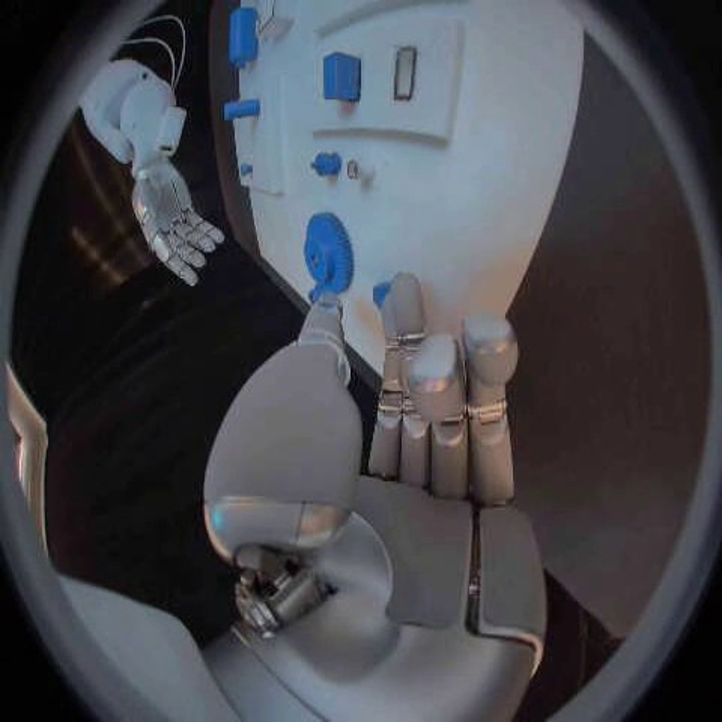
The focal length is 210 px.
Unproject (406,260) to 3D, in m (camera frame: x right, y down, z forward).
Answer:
(0.029, -0.053, 0.125)

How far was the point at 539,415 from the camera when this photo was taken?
0.320 feet

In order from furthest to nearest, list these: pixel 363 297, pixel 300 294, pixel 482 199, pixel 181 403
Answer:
pixel 181 403
pixel 300 294
pixel 363 297
pixel 482 199

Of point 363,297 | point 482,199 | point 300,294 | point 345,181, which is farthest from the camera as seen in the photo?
point 300,294

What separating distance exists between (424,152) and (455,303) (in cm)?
7.1

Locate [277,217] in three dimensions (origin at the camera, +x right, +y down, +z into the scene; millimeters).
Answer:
(-112, -153, 229)

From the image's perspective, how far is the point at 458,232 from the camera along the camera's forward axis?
0.303 feet

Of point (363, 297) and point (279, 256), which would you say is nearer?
point (363, 297)

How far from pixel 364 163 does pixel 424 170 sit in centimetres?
4.6

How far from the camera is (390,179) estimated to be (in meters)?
0.10

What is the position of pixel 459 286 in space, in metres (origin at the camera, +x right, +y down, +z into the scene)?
(0.057, -0.035, 0.107)

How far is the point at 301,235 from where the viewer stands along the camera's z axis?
0.20 meters

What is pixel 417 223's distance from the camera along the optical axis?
107 millimetres

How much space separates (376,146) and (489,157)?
0.07 meters

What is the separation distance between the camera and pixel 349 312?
0.20 meters

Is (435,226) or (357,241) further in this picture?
(357,241)

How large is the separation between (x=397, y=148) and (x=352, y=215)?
5.7cm

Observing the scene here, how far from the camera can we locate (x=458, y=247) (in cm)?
9.6

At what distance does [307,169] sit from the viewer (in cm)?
14.9

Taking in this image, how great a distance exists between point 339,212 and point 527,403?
0.18 m

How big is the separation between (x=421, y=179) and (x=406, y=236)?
3.1 cm

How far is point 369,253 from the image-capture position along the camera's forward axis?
0.15 meters

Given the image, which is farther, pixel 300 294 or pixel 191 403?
pixel 191 403
